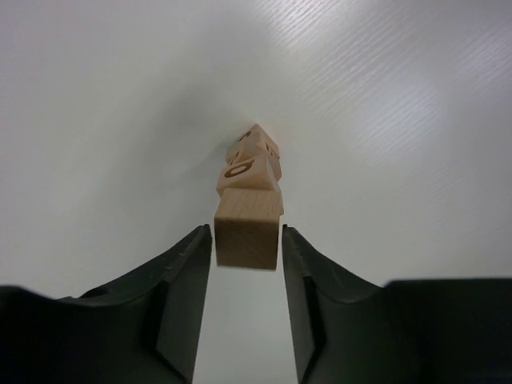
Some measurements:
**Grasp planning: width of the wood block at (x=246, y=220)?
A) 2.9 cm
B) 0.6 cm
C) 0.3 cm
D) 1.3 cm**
A) 2.9 cm

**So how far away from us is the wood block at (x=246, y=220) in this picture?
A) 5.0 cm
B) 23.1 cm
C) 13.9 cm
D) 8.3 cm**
C) 13.9 cm

